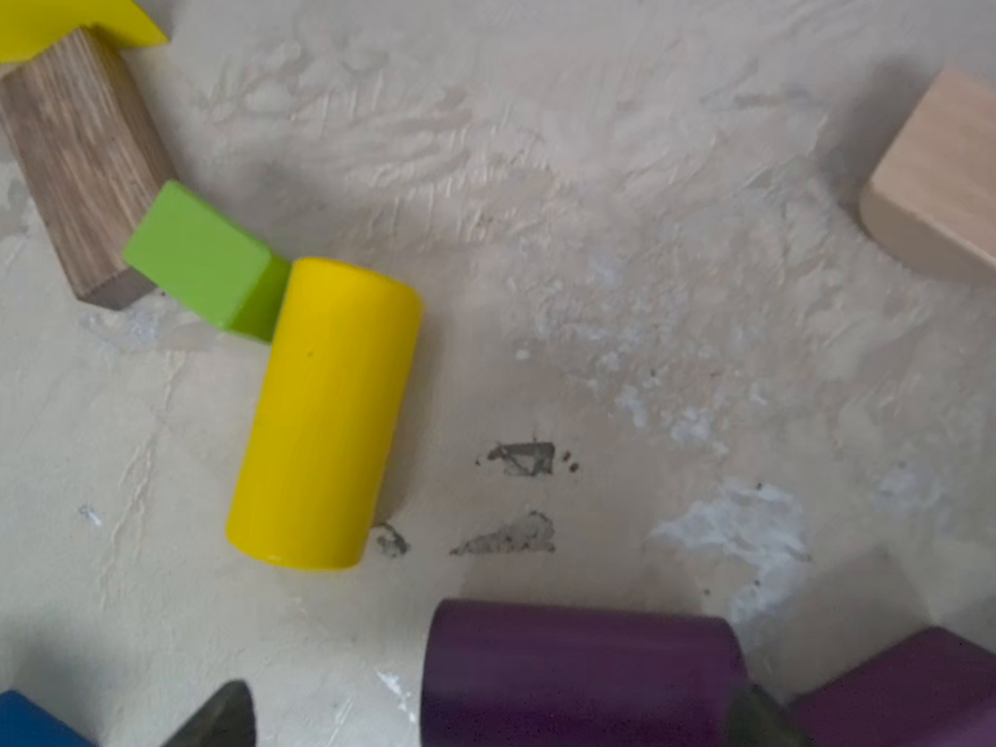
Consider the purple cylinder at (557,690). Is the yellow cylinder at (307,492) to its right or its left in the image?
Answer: left
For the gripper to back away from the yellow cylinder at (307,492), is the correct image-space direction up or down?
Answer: down
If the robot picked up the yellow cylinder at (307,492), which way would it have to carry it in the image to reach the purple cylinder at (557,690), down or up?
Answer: down
